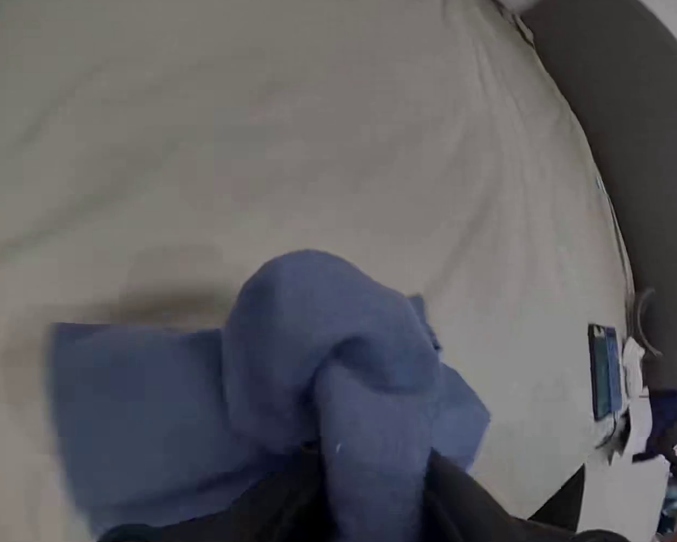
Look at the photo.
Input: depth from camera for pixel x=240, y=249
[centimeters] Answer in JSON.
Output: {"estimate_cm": 17.9}
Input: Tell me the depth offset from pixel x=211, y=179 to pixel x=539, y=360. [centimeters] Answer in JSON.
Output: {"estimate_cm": 9.8}
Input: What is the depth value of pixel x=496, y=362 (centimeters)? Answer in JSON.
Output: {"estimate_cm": 24.8}
